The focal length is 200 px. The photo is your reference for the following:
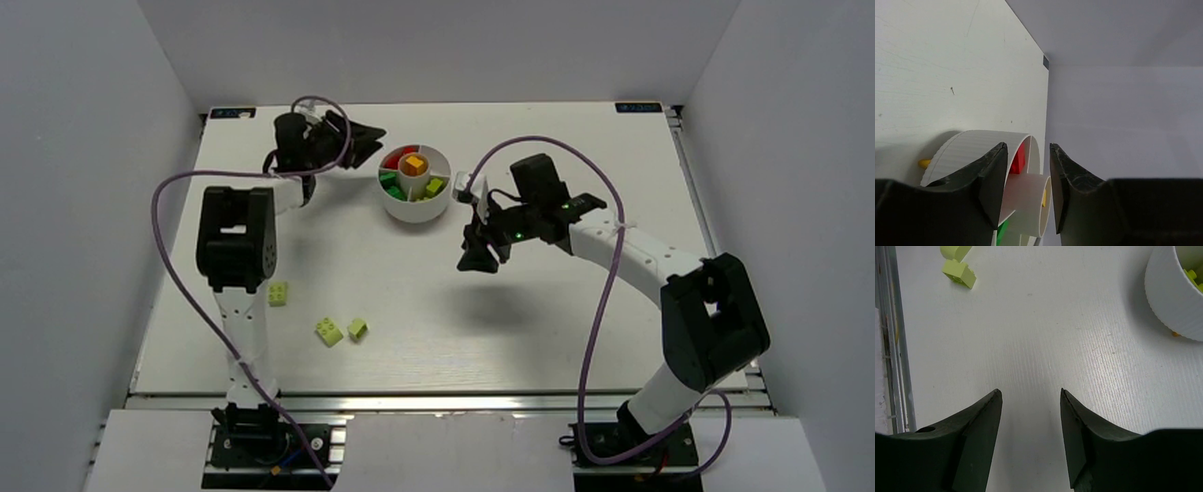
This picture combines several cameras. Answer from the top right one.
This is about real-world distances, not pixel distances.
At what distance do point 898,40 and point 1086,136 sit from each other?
0.756 metres

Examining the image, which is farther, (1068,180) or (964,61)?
(964,61)

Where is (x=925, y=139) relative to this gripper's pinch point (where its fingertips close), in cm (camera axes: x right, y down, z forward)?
(-10.5, -0.2, 5.0)

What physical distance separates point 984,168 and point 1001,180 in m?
0.031

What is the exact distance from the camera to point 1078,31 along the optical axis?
484 mm

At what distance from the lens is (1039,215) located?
18.6 cm

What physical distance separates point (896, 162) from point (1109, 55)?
66.6 cm

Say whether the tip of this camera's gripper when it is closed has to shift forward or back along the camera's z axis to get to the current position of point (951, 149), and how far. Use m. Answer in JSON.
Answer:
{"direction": "forward", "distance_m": 0.041}

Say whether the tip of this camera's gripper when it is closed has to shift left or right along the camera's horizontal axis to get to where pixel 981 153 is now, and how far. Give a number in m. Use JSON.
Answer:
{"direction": "left", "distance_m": 0.043}

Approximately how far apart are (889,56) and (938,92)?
61 millimetres

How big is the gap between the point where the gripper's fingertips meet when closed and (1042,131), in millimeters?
604

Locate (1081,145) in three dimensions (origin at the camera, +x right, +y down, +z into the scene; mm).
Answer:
(193, 87, 842)

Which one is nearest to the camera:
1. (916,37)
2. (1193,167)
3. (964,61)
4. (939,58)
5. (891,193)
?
(891,193)

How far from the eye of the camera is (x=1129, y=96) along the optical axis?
0.787 m

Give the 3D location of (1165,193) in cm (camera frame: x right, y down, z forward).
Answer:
(2.1, 1.1, 3.2)

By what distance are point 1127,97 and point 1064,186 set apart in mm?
807

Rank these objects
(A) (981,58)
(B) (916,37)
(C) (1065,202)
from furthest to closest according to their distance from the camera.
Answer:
(A) (981,58) → (B) (916,37) → (C) (1065,202)

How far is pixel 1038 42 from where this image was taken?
0.573m

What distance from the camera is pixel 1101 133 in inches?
32.31

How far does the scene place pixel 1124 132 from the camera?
2.624 feet

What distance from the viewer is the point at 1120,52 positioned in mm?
631

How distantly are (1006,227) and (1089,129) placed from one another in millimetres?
702

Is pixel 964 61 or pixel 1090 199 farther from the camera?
pixel 964 61

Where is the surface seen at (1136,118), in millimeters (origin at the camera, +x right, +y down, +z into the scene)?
(397, -27, 786)

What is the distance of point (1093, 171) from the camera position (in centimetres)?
83.8

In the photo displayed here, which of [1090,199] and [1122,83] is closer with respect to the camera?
[1090,199]

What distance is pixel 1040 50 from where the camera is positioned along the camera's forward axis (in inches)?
25.08
